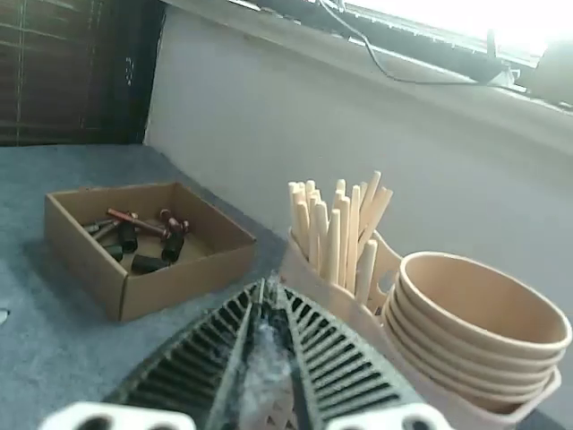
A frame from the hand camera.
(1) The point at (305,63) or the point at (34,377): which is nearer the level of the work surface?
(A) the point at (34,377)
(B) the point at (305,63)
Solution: A
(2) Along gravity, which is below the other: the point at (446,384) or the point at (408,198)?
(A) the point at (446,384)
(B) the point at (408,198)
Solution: B
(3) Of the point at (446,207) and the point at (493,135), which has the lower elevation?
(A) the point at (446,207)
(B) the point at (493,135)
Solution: A
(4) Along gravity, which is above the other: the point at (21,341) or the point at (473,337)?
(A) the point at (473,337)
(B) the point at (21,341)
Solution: A
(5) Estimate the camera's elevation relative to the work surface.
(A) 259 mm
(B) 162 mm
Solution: A
